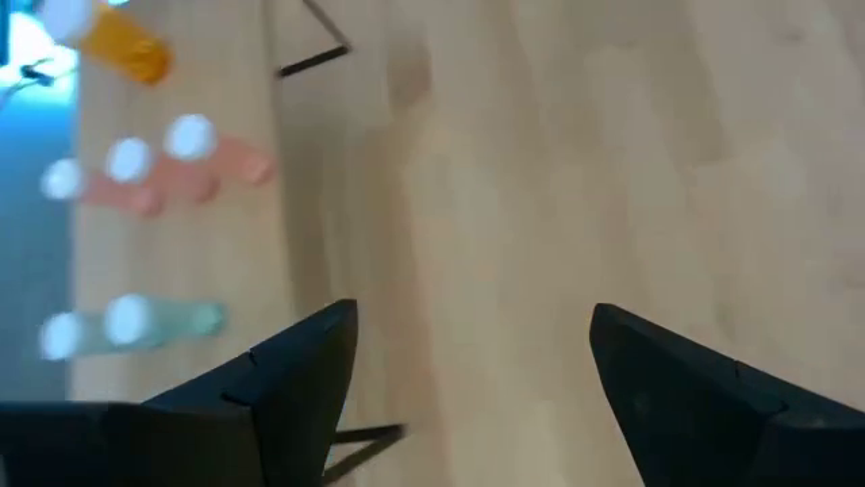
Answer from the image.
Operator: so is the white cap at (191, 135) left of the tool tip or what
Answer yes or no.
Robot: Yes
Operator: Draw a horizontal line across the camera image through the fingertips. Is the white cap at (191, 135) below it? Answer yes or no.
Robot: No.
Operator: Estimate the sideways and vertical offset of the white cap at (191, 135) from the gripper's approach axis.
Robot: You'd move 14.9 centimetres left and 3.1 centimetres up.
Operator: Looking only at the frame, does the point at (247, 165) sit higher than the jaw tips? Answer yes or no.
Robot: Yes.
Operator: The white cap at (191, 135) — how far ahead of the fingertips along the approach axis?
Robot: It's 15.5 centimetres.
